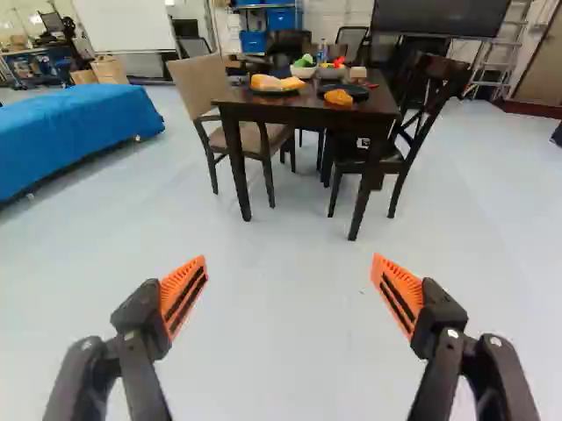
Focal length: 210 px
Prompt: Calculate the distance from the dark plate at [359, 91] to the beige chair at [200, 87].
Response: about 3 feet

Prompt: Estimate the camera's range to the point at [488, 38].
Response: about 9 feet

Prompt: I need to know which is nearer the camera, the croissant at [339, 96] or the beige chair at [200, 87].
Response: the croissant

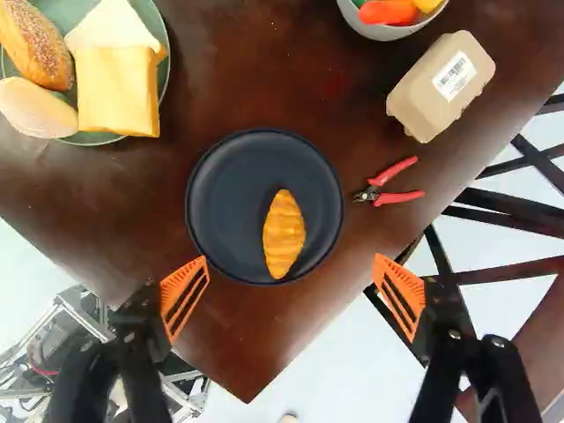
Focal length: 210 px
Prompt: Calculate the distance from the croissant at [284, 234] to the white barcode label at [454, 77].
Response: about 1 foot

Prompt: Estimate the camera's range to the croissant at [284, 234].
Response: about 1 foot

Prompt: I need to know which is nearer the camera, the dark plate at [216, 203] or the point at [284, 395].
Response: the dark plate at [216, 203]

